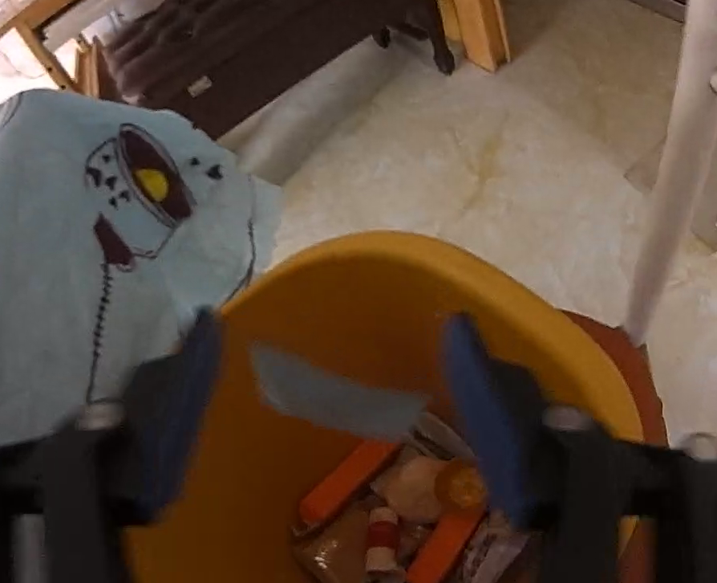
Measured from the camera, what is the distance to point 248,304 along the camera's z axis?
24.4cm

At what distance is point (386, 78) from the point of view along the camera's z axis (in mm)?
1337

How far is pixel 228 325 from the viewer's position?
244 millimetres

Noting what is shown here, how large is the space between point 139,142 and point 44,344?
18.9cm

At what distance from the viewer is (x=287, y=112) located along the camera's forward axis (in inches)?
54.50

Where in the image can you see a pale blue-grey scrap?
[332,393]

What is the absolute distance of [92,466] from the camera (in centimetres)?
6.6

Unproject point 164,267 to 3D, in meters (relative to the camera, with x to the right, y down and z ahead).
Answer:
(-0.148, -0.015, 0.359)

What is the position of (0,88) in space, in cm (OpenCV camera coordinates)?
(-113.4, -58.8, 115.9)

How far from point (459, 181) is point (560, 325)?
93.6 cm

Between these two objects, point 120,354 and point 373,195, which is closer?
point 120,354

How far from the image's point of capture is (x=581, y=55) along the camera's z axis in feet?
3.78

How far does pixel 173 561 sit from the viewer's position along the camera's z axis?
0.22 metres

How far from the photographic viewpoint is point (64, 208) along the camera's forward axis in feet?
0.84

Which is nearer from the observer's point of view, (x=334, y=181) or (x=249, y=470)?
(x=249, y=470)

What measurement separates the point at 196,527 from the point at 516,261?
0.81 metres

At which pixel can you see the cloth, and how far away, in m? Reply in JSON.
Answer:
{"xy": [43, 261], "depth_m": 0.222}

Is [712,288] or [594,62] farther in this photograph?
[594,62]
